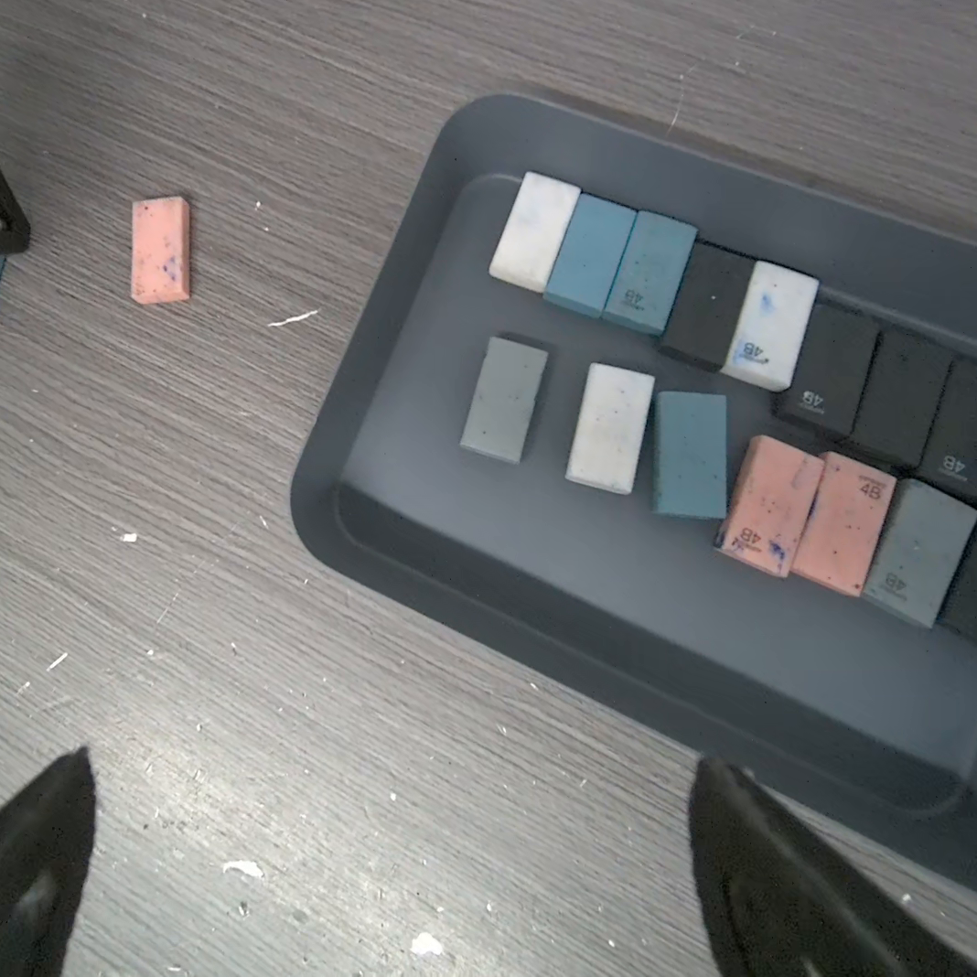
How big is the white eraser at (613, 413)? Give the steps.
Actual size ≈ 4.5 cm
Opposite edges: (597, 488), (623, 369)
Size in pixels = sqrt((623 - 597)^2 + (488 - 369)^2) = 122 px
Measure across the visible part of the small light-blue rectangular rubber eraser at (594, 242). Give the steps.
Actual size ≈ 4.5 cm
Opposite edges: (570, 309), (609, 202)
Size in pixels = sqrt((609 - 570)^2 + (309 - 202)^2) = 114 px
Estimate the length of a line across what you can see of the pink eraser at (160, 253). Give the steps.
Actual size ≈ 4.7 cm
Opposite edges: (160, 198), (160, 302)
Size in pixels = 302 - 198 = 104 px
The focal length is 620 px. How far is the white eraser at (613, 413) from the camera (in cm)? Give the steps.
Depth = focal length * actual size / size in pixels = 620 * 4.5 / 122 = 22.9 cm
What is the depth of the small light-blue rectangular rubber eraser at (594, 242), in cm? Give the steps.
Depth = focal length * actual size / size in pixels = 620 * 4.5 / 114 = 24.5 cm
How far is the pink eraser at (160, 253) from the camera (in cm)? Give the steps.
Depth = focal length * actual size / size in pixels = 620 * 4.7 / 104 = 28.0 cm
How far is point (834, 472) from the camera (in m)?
0.23
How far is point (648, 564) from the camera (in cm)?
24.2
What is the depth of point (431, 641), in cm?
25.1
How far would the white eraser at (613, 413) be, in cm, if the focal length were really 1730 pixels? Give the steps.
Depth = focal length * actual size / size in pixels = 1730 * 4.5 / 122 = 63.8 cm
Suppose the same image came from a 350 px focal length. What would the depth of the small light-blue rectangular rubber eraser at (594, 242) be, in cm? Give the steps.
Depth = focal length * actual size / size in pixels = 350 * 4.5 / 114 = 13.8 cm
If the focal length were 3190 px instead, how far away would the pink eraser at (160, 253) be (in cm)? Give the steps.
Depth = focal length * actual size / size in pixels = 3190 * 4.7 / 104 = 144.2 cm
